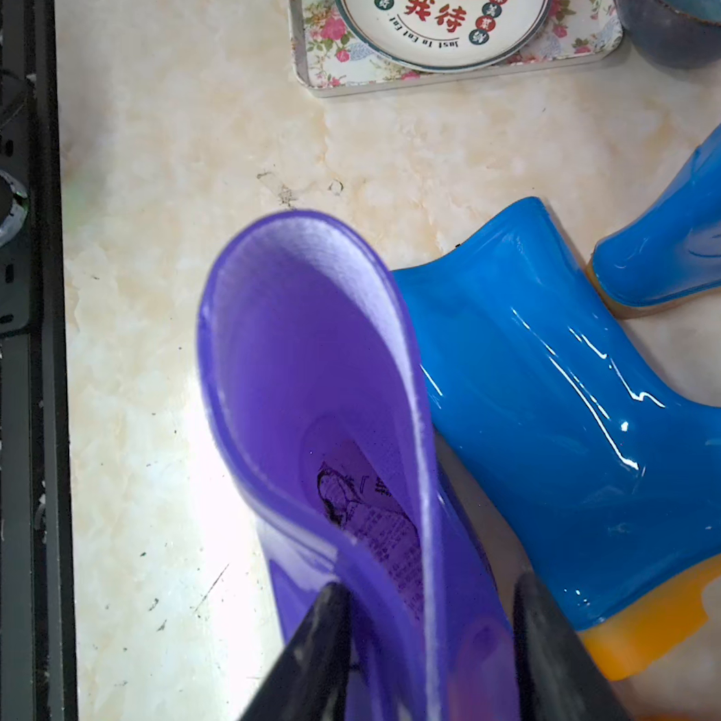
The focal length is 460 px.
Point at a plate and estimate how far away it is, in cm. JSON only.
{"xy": [440, 29], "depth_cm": 42.0}
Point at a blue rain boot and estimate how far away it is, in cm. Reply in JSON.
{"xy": [646, 489], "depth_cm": 27.4}
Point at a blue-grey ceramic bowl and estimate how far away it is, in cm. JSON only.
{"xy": [701, 1], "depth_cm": 41.8}
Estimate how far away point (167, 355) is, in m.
0.352
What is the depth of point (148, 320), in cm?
35.8
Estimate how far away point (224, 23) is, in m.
0.434
